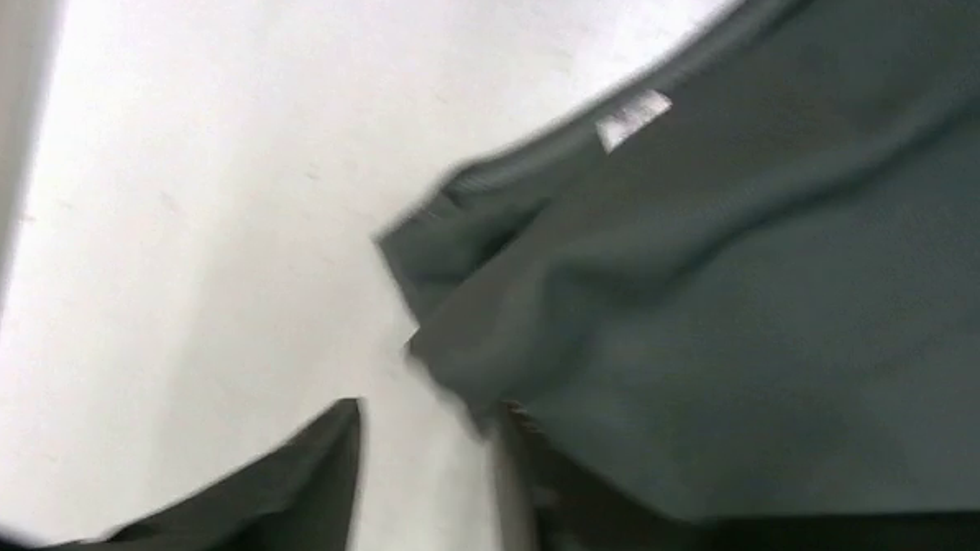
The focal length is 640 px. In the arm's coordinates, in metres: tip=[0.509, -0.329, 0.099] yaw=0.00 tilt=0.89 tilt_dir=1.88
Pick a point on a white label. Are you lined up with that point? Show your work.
White label: at (649, 105)
Going straight down, the gripper lands at: (494, 386)
Error right in the image ~ 0.046 m
Error up in the image ~ 0.087 m
Image right, in the arm's axes = (cos(yaw), sin(yaw)) = (cos(0.00), sin(0.00)) = (1.000, 0.000)
Image up, in the arm's axes = (-sin(yaw), cos(yaw)) = (0.000, 1.000)
Move = error right * image right + error up * image up = 0.046 * (1.000, 0.000) + 0.087 * (0.000, 1.000) = (0.046, 0.087) m
Goal = tip + move = (0.509, -0.329) + (0.046, 0.087) = (0.555, -0.242) m
Distance to move = sqrt(0.046**2 + 0.087**2) = 0.098 m
Lined up (within 0.02 m)? 0.098 >= 0.02, so no
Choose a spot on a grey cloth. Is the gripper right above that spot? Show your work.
Grey cloth: at (726, 305)
Going straight down, the gripper lands at: (494, 386)
Error right in the image ~ 0.068 m
Error up in the image ~ 0.025 m
Image right, in the arm's axes = (cos(yaw), sin(yaw)) = (cos(0.00), sin(0.00)) = (1.000, 0.000)
Image up, in the arm's axes = (-sin(yaw), cos(yaw)) = (0.000, 1.000)
Move = error right * image right + error up * image up = 0.068 * (1.000, 0.000) + 0.025 * (0.000, 1.000) = (0.068, 0.025) m
Goal = tip + move = (0.509, -0.329) + (0.068, 0.025) = (0.577, -0.304) m
Distance to move = sqrt(0.068**2 + 0.025**2) = 0.072 m
Lined up (within 0.02 m)? 0.072 >= 0.02, so no
